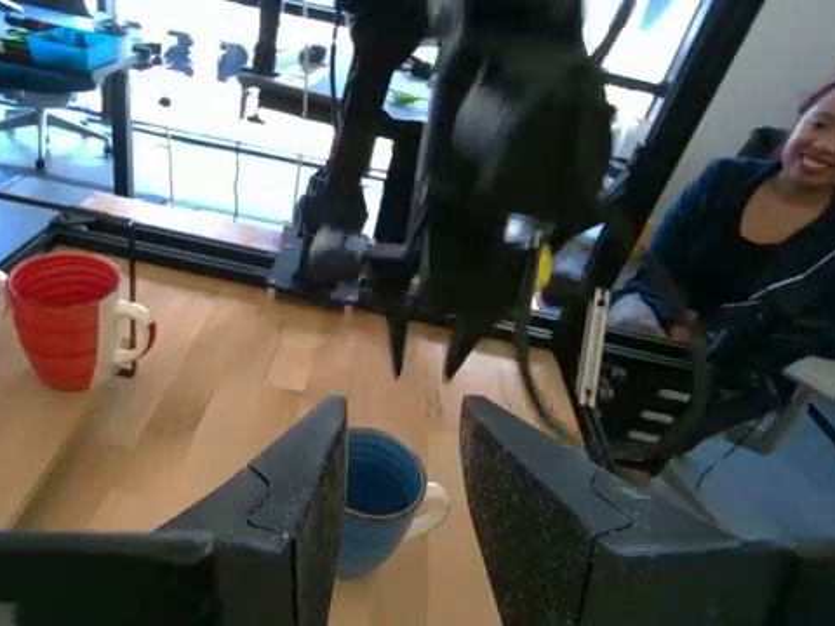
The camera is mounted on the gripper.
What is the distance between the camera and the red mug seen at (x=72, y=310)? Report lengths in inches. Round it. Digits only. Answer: 18
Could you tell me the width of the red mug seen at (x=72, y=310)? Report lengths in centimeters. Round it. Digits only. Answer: 10
